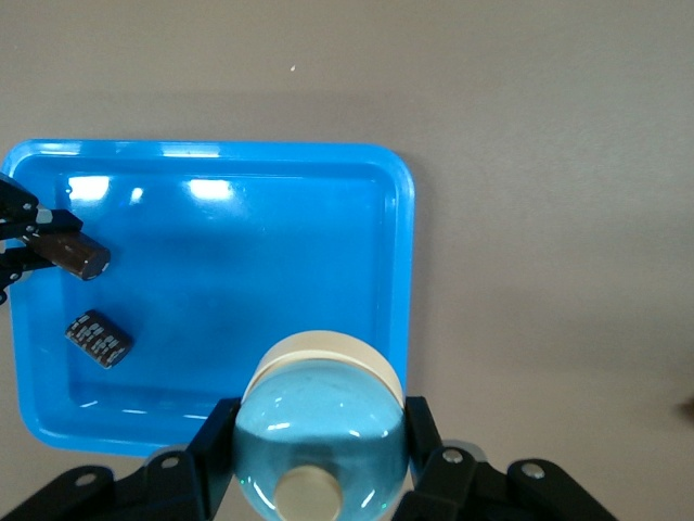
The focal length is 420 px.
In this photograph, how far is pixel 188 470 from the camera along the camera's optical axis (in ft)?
0.35

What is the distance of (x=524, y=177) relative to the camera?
325 millimetres

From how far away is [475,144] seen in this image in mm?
326

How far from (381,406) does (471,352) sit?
9.49 inches

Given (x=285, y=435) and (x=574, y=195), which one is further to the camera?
(x=574, y=195)

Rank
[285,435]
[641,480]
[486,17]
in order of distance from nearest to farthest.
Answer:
[285,435], [486,17], [641,480]

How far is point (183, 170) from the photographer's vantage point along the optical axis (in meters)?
0.34

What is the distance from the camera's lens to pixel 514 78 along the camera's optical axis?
1.036ft

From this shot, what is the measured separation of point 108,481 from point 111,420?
12.92 inches

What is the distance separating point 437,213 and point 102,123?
29.1 centimetres

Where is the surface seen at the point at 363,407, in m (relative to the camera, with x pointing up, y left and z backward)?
(-0.044, -0.004, -0.126)

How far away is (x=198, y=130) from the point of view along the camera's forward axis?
345 millimetres

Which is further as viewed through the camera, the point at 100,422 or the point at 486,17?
the point at 100,422

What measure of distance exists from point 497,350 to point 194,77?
0.33 metres

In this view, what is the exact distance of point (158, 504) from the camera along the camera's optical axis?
0.295 ft

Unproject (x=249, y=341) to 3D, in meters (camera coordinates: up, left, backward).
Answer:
(-0.069, 0.086, -0.364)

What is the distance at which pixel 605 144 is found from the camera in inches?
12.45
